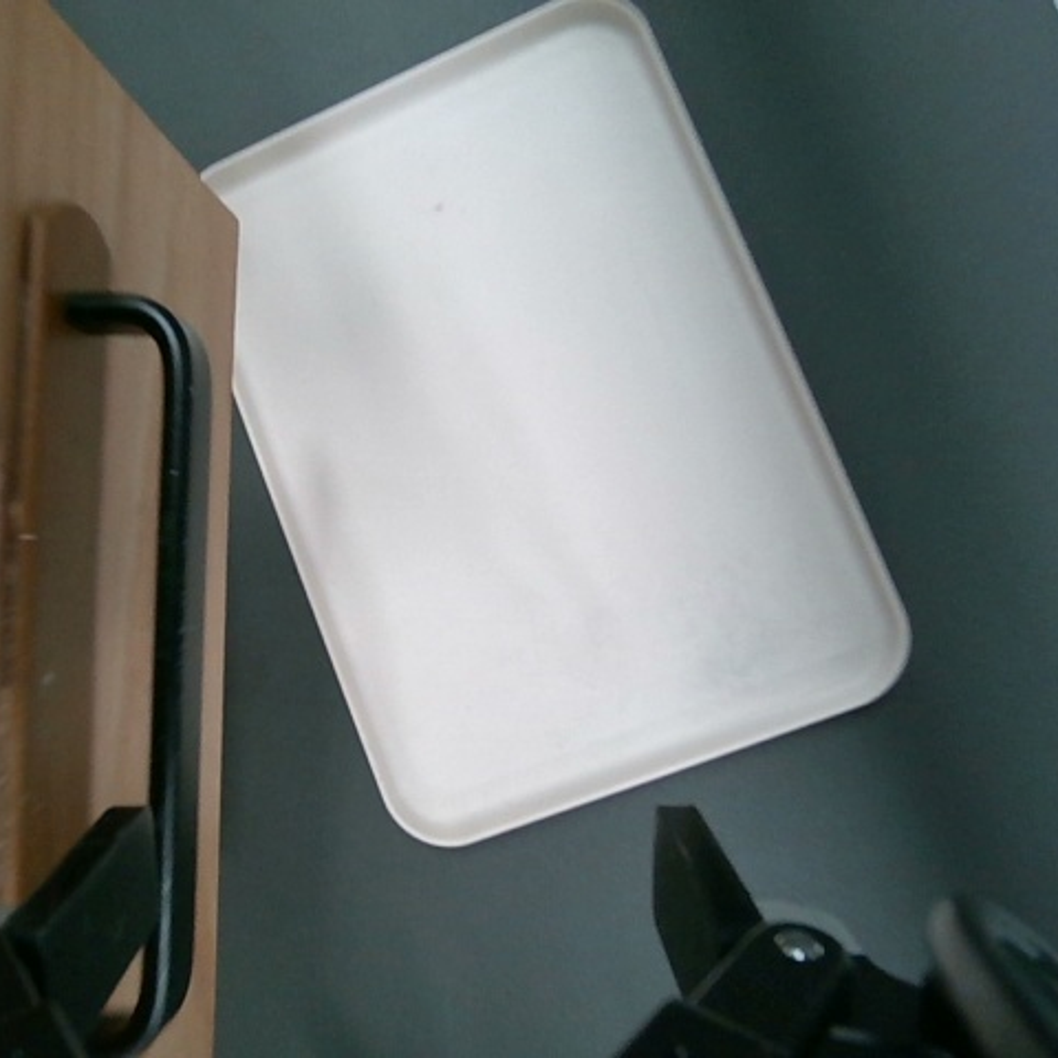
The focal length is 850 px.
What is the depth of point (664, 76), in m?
0.431
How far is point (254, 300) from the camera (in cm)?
46.0
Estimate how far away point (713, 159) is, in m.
0.428
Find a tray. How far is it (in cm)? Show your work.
Location: (587, 560)
Edges: (376, 88), (672, 770)
Apparent span = √((672 - 376)² + (770 - 88)²) = 743 px
True span ≈ 38.8 cm
Depth = focal length × true span / apparent span = 850 × 38.8 / 743 = 44.4 cm
